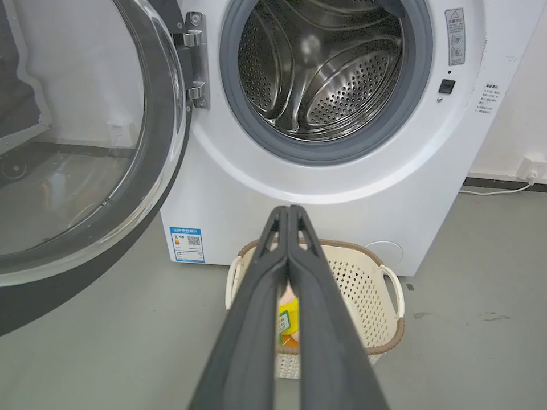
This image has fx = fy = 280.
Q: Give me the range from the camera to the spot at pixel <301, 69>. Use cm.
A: The spot at pixel <301, 69> sits about 77 centimeters away.
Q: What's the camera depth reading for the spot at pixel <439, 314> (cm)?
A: I'd estimate 63 centimeters.
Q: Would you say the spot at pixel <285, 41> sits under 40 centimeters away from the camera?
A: No
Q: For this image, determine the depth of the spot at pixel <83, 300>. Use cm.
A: About 63 centimeters from the camera.
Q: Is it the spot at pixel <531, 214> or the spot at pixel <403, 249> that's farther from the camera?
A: I think the spot at pixel <531, 214>.
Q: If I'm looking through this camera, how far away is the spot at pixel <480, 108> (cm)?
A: Roughly 43 centimeters from the viewpoint.
